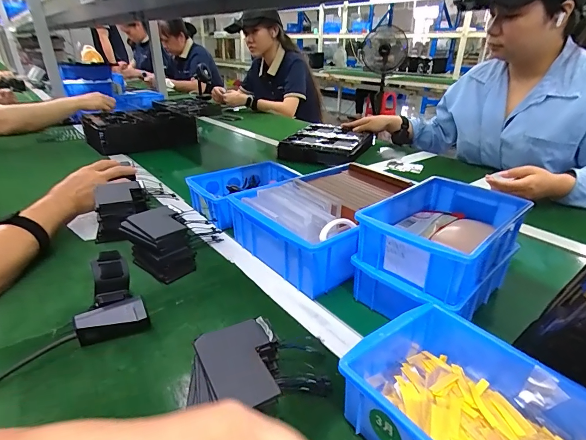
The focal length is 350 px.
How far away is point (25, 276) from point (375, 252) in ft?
1.514

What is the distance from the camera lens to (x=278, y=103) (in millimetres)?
1651

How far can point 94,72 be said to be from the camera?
66.52 inches

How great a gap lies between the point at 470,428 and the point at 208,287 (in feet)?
1.055

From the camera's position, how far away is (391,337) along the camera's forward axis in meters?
0.312

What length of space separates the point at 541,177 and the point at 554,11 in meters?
0.370

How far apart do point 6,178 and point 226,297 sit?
72.0 centimetres

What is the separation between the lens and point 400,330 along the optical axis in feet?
1.036

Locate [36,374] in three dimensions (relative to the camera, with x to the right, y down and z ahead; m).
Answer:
(-0.250, 0.151, 0.341)

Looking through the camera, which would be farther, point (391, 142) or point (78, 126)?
point (78, 126)

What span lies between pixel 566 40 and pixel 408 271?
80.6 centimetres

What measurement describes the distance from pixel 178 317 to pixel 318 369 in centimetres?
17.9

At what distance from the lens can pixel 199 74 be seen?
2.058 metres

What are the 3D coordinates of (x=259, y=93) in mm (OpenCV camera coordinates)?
(-185, -701, 1938)

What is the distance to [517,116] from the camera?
859 millimetres

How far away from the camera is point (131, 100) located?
5.261 ft

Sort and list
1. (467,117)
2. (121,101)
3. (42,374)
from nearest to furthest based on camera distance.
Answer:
(42,374)
(467,117)
(121,101)

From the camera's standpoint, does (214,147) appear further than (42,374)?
Yes

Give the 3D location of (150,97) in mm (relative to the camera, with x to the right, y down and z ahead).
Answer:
(-703, -606, 1728)

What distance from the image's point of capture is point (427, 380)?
1.005ft

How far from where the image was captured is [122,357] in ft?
1.164

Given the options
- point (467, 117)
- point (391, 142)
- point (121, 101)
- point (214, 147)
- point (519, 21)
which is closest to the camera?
point (519, 21)
